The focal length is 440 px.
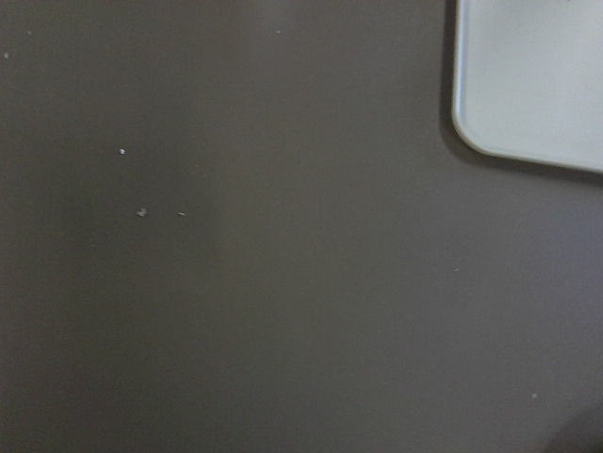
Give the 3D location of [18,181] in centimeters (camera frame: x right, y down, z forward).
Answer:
(-20.4, -3.4, 31.4)

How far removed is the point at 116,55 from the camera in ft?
1.118

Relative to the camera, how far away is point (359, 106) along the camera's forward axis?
359 mm

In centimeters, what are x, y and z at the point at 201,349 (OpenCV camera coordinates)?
(-7.1, 8.5, 30.9)

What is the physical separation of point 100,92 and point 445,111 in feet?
0.905

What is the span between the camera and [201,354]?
0.309m

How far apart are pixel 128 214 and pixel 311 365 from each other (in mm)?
172

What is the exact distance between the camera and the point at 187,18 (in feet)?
1.162

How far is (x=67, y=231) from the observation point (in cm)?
31.2

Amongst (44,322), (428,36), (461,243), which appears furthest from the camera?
(428,36)

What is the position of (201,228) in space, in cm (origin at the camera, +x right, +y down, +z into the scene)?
(-7.5, 0.0, 32.4)

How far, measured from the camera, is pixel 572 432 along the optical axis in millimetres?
332

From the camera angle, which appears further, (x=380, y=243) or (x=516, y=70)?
(x=516, y=70)

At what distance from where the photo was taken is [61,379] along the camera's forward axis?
0.968ft

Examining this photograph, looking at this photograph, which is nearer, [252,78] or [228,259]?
[228,259]

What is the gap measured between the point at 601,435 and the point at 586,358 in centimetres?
5.8

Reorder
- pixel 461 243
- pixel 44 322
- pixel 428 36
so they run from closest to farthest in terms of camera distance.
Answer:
pixel 44 322, pixel 461 243, pixel 428 36

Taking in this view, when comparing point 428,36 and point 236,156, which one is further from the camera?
point 428,36

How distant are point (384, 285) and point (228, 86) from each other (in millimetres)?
198

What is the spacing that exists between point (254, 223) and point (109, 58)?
17.1cm

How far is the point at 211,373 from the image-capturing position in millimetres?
308

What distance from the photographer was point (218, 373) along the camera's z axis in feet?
1.012

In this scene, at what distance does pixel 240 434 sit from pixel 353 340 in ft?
0.337
